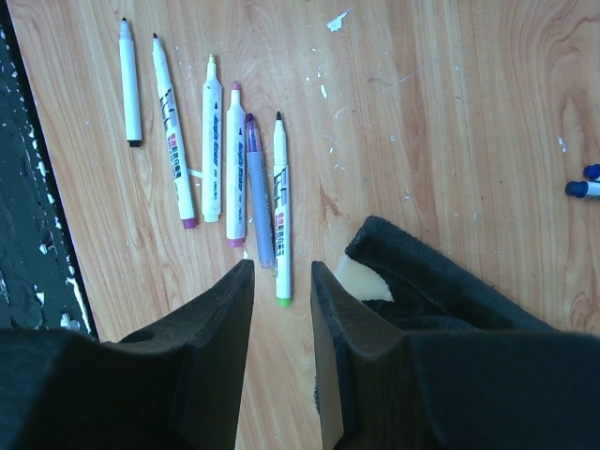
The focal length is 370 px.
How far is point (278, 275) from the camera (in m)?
0.256
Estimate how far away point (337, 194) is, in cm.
24.9
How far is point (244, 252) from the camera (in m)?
0.265
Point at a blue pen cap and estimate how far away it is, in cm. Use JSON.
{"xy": [576, 187], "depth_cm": 22.0}
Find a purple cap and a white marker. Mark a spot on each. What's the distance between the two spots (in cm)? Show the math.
Purple cap: pixel (190, 224), depth ~ 25.9 cm
White marker: pixel (211, 89), depth ~ 23.8 cm
Offset across the image ~ 9.1 cm
Depth offset = 25.9 - 23.8 = 2.1 cm
Straight-line distance = sqrt(offset across the image**2 + depth offset**2) = sqrt(9.1**2 + 2.1**2) = 9.3 cm
